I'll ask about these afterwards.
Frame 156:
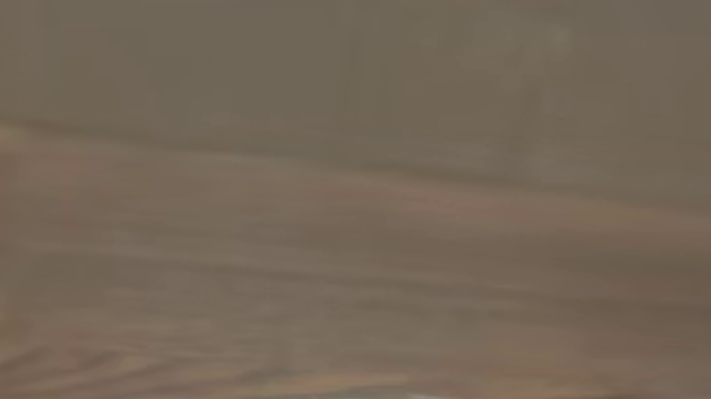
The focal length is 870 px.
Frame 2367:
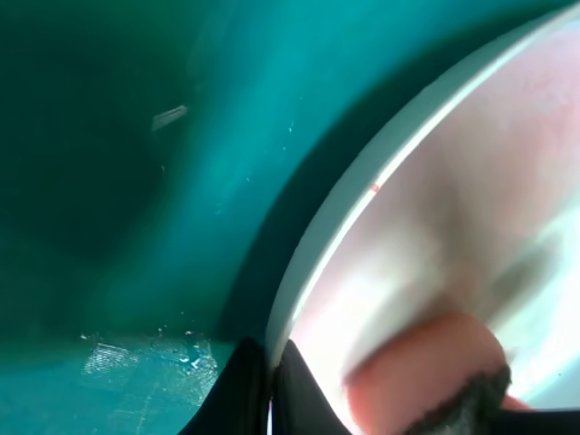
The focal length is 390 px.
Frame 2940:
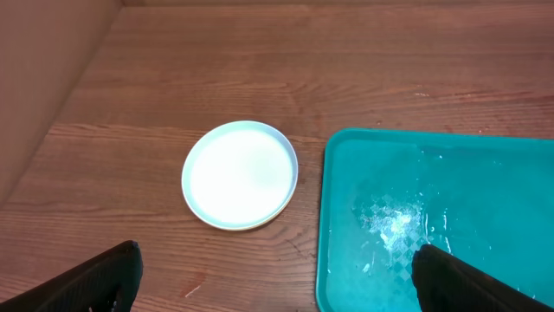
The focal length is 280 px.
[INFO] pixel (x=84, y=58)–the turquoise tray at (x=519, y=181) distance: 88.8 cm
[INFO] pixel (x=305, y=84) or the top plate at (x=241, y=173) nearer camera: the top plate at (x=241, y=173)
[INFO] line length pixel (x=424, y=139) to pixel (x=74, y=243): 59.3 cm
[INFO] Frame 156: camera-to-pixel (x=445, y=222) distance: 60.4 cm
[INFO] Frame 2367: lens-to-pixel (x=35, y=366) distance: 8.2 cm
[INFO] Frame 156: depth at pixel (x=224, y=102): 61.9 cm
